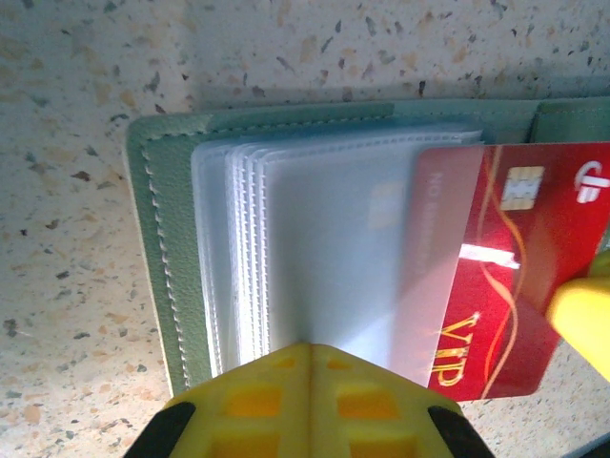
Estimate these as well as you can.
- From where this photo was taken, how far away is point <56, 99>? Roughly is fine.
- Approximately 0.06 meters.
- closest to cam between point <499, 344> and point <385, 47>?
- Should be point <385, 47>.
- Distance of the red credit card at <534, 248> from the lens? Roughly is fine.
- 0.10 meters.
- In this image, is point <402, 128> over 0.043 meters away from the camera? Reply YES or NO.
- YES.
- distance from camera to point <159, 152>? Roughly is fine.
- It's 0.07 meters away.
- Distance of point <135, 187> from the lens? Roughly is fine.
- 0.07 meters.
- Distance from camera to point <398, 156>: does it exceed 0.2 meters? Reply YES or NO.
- NO.
